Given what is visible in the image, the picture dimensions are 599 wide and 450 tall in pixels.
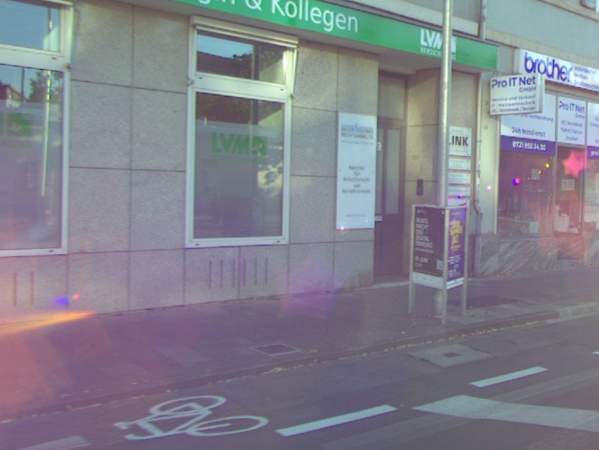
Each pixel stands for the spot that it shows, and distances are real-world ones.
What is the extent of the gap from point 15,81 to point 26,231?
3.51 meters

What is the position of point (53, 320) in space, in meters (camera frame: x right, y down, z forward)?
(-2.43, 0.92, 7.58)

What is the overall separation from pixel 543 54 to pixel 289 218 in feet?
20.1

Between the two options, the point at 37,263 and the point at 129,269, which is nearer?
the point at 37,263

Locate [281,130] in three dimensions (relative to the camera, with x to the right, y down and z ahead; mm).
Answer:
(-209, -1186, 9384)

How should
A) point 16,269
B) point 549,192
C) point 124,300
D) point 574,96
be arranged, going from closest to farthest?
point 16,269, point 124,300, point 574,96, point 549,192

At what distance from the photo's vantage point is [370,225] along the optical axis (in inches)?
404

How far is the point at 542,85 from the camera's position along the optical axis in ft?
41.4

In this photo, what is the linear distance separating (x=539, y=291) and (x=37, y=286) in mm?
6495

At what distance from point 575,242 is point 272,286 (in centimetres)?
750

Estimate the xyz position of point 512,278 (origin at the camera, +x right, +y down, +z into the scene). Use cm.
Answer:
(347, 84, 1132)

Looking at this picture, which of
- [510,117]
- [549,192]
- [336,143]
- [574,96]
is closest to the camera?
[336,143]

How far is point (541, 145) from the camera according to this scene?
501 inches

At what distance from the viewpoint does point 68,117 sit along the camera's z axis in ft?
25.3

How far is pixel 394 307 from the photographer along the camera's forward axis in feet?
28.4

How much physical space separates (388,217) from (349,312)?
11.3 feet

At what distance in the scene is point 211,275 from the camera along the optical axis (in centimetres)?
876

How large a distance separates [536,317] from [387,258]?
11.4 ft

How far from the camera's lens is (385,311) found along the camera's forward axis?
8259 millimetres

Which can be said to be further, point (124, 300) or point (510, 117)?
point (510, 117)

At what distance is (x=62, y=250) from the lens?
7733 millimetres

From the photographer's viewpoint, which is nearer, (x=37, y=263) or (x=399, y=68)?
(x=37, y=263)

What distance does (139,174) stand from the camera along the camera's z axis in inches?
321
